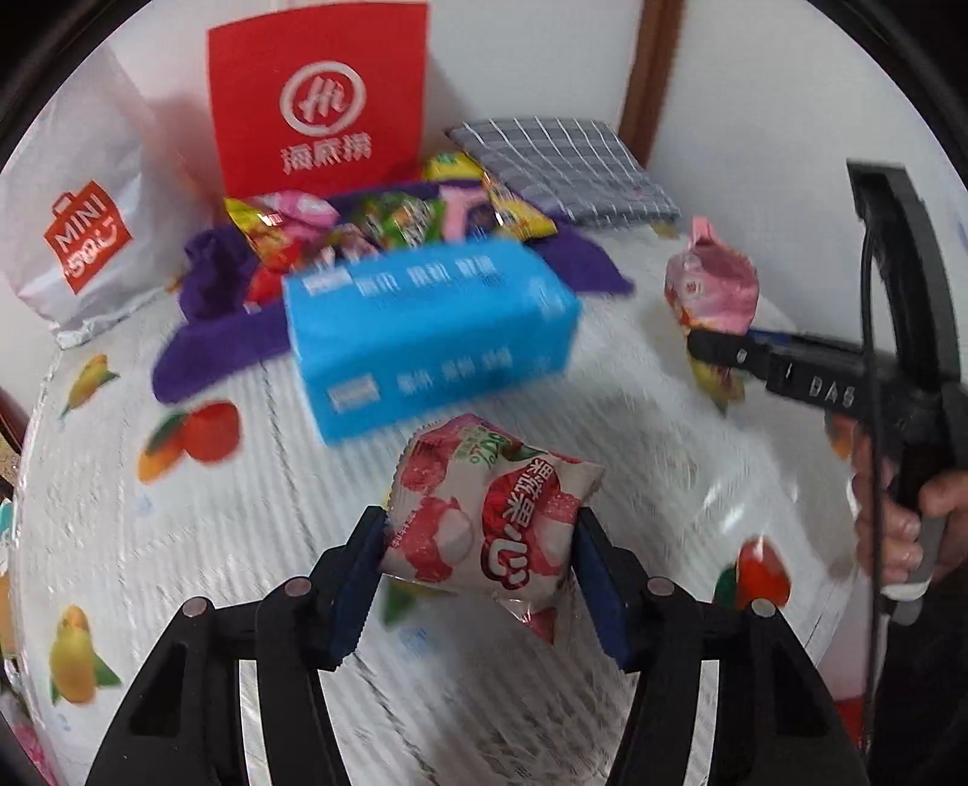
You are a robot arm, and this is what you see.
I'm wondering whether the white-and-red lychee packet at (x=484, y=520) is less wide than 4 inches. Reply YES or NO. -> YES
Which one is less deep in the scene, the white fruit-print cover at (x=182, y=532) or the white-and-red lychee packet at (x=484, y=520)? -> the white-and-red lychee packet
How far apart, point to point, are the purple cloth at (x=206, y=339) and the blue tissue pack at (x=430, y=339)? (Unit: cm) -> ~15.0 centimetres
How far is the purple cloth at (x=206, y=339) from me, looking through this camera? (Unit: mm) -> ~184 millimetres
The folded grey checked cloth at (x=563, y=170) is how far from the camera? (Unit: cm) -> ~42.8 centimetres
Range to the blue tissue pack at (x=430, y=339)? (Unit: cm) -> ~16.7 centimetres
